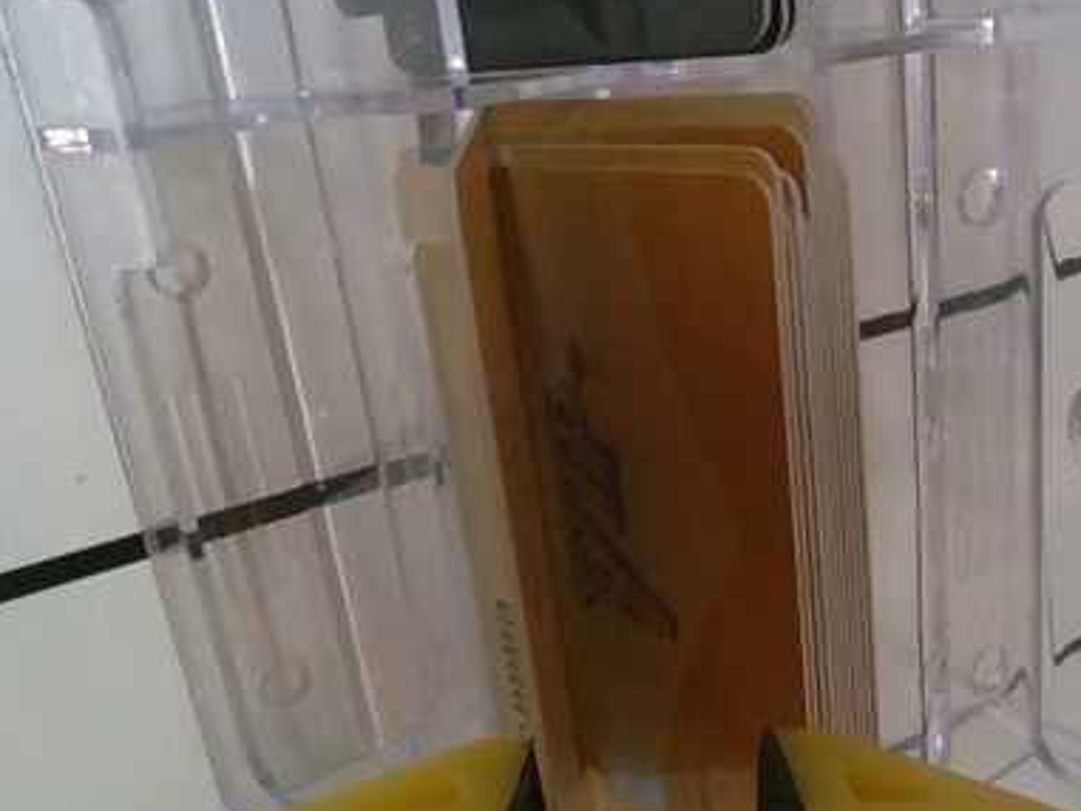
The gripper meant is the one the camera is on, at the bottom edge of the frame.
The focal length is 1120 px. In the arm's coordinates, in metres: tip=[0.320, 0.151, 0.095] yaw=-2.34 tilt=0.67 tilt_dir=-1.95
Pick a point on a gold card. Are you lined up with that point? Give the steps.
Gold card: at (634, 514)
Where the gripper would land if lowered straight down: (308, 532)
Error right in the picture ≈ 0.014 m
Error up in the picture ≈ 0.016 m
Picture right, in the arm's axes = (cos(yaw), sin(yaw)) = (cos(-2.34), sin(-2.34)) = (-0.696, -0.718)
Picture up, in the arm's axes = (-sin(yaw), cos(yaw)) = (0.718, -0.696)
Move = error right · picture right + error up · picture up = 0.014 · (-0.696, -0.718) + 0.016 · (0.718, -0.696) = (0.002, -0.021) m
Target = tip + move = (0.320, 0.151) + (0.002, -0.021) = (0.322, 0.130) m
Distance to move = √(0.002² + (-0.021)²) = 0.021 m
Lined up (within 0.02 m)? 0.021 ≥ 0.02, so no
